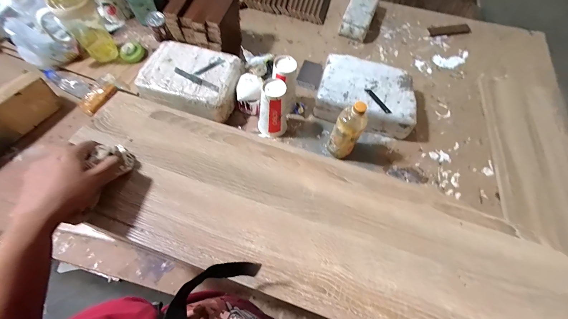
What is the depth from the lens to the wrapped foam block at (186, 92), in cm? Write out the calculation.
Edges: (138, 72), (235, 103)
True size parallel to the image plane ≈ 30.8 cm
Size in the image = sqrt((235 - 138)^2 + (103 - 72)^2) = 102 px
Focal length ≈ 260 px
Distance = focal length * true size / size in the image = 260 * 30.8 / 102 = 78.5 cm
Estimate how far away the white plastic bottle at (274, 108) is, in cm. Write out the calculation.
Edges: (273, 79), (272, 137)
True size parallel to the image plane ≈ 16.2 cm
Size in the image = sqrt((273 - 272)^2 + (137 - 79)^2) = 58 px
Distance = focal length * true size / size in the image = 260 * 16.2 / 58 = 72.6 cm
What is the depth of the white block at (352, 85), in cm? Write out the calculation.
Edges: (319, 83), (416, 108)
True size parallel to the image plane ≈ 30.5 cm
Size in the image = sqrt((416 - 319)^2 + (108 - 83)^2) = 100 px
Distance = focal length * true size / size in the image = 260 * 30.5 / 100 = 79.3 cm
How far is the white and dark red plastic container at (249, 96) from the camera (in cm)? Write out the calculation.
Edges: (251, 73), (245, 113)
True size parallel to the image plane ≈ 12.1 cm
Size in the image = sqrt((251 - 245)^2 + (113 - 73)^2) = 40 px
Distance = focal length * true size / size in the image = 260 * 12.1 / 40 = 78.7 cm
